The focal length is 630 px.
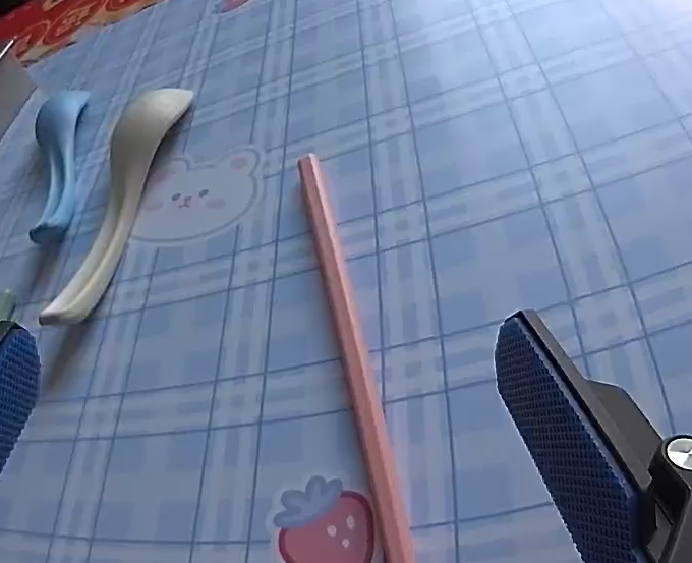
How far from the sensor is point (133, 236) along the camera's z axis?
24.2 cm

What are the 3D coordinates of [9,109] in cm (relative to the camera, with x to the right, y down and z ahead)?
(-22.9, -11.2, 37.4)

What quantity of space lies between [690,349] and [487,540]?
0.207ft

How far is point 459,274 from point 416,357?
2.7cm

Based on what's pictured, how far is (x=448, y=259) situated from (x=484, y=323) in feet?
0.083

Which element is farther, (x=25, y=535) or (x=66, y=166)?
(x=66, y=166)

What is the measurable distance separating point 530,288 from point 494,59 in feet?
0.342

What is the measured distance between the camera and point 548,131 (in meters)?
0.192

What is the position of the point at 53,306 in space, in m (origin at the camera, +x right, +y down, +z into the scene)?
(-0.103, 0.012, 0.208)

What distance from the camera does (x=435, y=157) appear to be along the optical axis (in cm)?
20.5

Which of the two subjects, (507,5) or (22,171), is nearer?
(507,5)

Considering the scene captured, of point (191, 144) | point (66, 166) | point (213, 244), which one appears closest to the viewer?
point (213, 244)

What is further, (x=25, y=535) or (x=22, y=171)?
(x=22, y=171)

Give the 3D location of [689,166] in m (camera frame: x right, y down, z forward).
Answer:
(0.100, -0.028, 0.161)

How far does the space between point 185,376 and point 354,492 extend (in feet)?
0.228

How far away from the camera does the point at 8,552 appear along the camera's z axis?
0.167 metres

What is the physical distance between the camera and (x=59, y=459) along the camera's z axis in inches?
7.26

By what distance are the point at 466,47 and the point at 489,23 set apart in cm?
1.7

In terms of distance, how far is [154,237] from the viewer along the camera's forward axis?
0.237 m

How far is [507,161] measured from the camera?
191 mm

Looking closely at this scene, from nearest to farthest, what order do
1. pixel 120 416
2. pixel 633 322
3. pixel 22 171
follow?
pixel 633 322 → pixel 120 416 → pixel 22 171

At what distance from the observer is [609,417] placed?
88mm

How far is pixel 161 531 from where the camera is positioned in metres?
0.157
